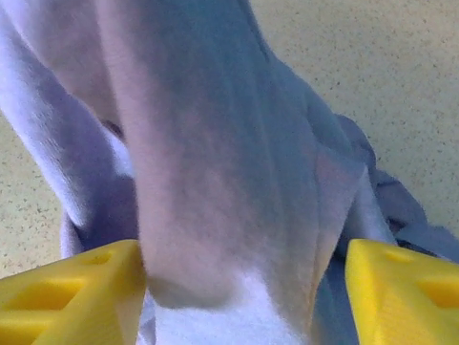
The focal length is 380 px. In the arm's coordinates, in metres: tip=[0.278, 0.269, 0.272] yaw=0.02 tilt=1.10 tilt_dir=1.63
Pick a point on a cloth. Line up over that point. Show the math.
Cloth: at (174, 137)
Going straight down, the gripper lands at: (245, 258)
Offset right in the picture ≈ -0.011 m
Offset up in the picture ≈ 0.013 m
Picture right, in the arm's axes = (cos(yaw), sin(yaw)) = (cos(0.02), sin(0.02)) = (1.000, 0.020)
Picture up, in the arm's axes = (-sin(yaw), cos(yaw)) = (-0.020, 1.000)
Move = offset right × picture right + offset up × picture up = -0.011 × (1.000, 0.020) + 0.013 × (-0.020, 1.000) = (-0.011, 0.013) m
New position = tip + move = (0.278, 0.269) + (-0.011, 0.013) = (0.267, 0.282) m
Distance to move = √((-0.011)² + 0.013²) = 0.017 m
Lined up before the move (within 0.02 m)? 0.017 < 0.02, so yes
